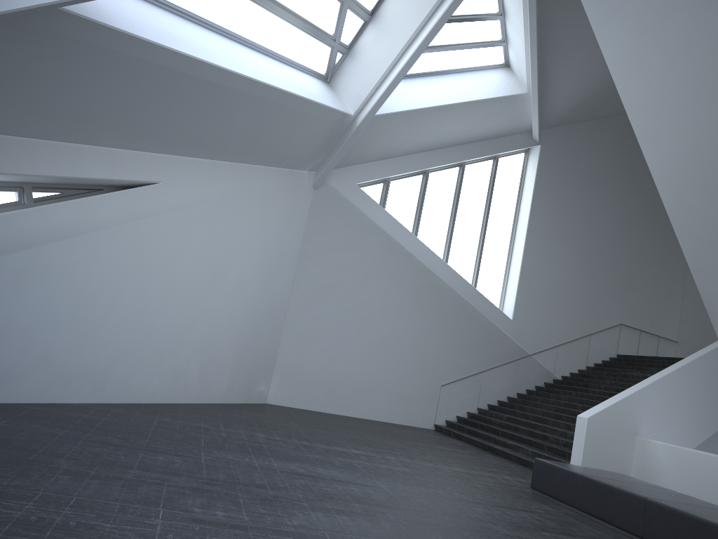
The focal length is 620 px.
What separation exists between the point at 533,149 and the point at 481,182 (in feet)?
7.86

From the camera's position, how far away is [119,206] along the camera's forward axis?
31.0 feet

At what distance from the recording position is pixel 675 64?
34.9 feet

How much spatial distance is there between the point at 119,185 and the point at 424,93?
8778 mm

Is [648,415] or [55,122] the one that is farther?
[648,415]

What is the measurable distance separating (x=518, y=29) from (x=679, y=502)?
1172 centimetres

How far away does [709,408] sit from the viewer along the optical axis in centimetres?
1467

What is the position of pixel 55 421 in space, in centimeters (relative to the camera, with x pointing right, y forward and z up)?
(-359, 737, -180)

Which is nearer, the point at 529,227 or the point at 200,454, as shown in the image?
the point at 200,454

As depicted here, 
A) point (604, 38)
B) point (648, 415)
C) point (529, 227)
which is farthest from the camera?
point (529, 227)

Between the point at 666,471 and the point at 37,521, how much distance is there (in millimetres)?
11124

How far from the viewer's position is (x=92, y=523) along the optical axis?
4.08 metres

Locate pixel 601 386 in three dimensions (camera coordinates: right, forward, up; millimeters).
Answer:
(7001, 17970, -3374)

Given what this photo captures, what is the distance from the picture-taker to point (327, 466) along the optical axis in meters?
8.11

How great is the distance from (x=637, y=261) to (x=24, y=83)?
21118 mm

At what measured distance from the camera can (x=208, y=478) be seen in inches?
238

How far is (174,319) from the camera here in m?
11.1

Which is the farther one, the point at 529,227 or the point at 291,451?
the point at 529,227

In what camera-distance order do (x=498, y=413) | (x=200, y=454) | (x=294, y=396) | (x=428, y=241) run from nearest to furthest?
(x=200, y=454), (x=294, y=396), (x=498, y=413), (x=428, y=241)

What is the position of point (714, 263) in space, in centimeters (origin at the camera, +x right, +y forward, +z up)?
(771, 1350, 13)

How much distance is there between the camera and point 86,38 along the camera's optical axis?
723cm

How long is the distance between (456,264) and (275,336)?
671cm

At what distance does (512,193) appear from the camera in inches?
810
